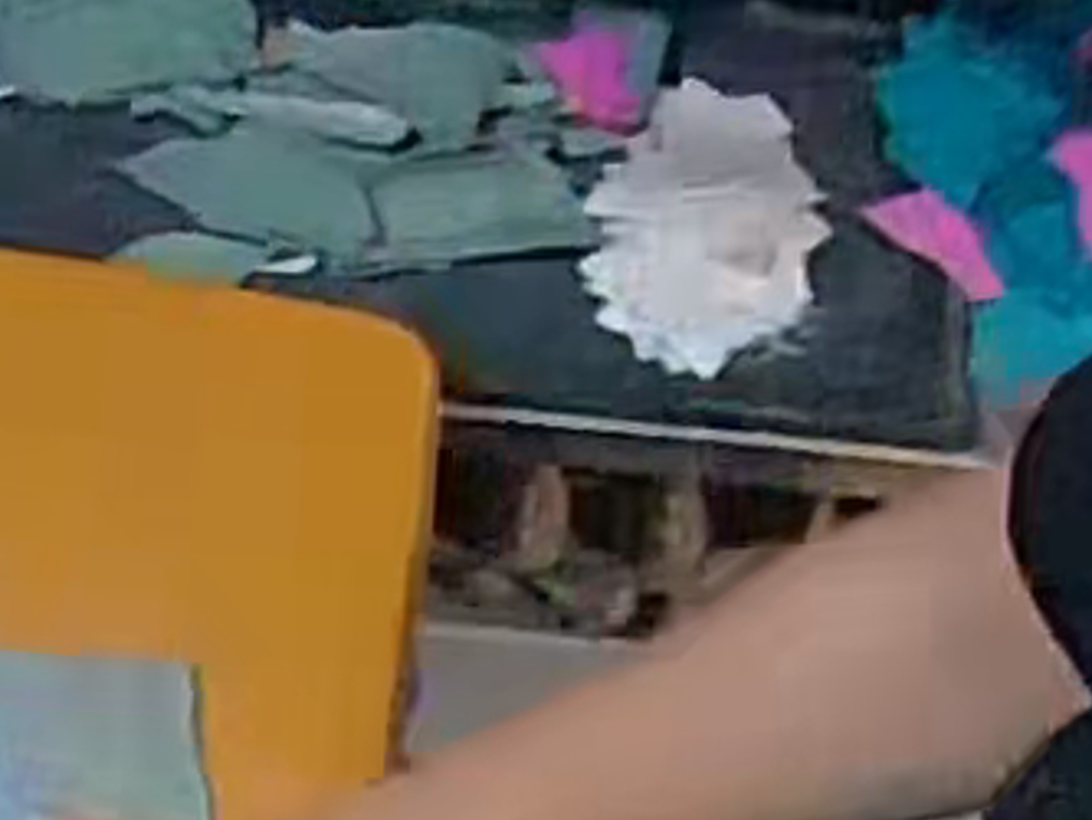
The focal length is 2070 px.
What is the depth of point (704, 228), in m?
0.896
